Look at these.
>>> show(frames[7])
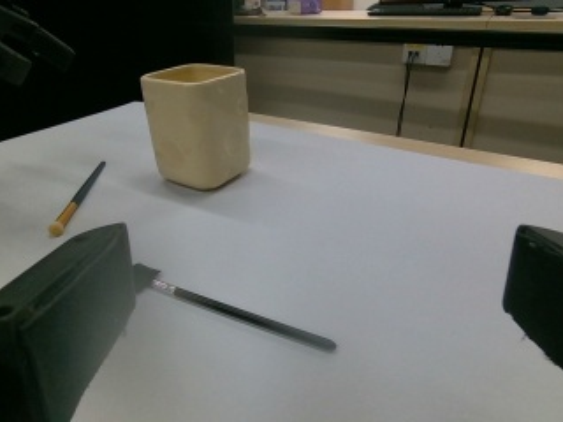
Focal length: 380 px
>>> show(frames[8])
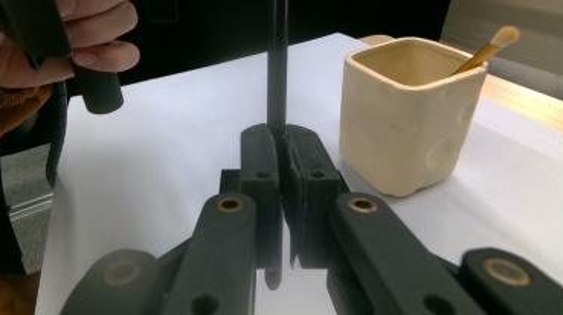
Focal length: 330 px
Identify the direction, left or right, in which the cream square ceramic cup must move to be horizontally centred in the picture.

left

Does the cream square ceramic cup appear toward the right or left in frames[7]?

left

